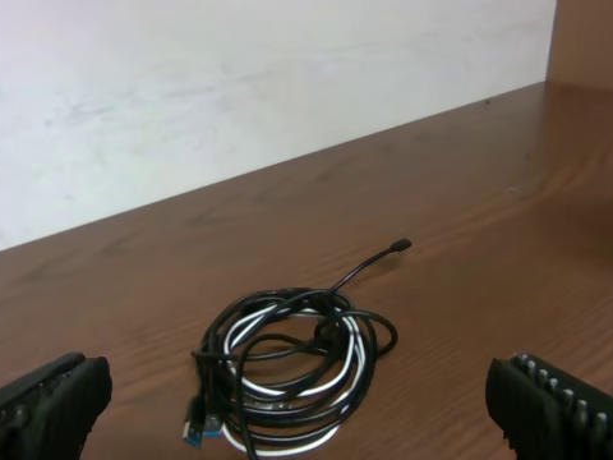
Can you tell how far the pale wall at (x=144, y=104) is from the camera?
Approx. 54.3 cm.

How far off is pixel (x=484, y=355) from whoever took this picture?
Approx. 31.0 cm.

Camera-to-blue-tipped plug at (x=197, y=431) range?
Approx. 27.4 cm.

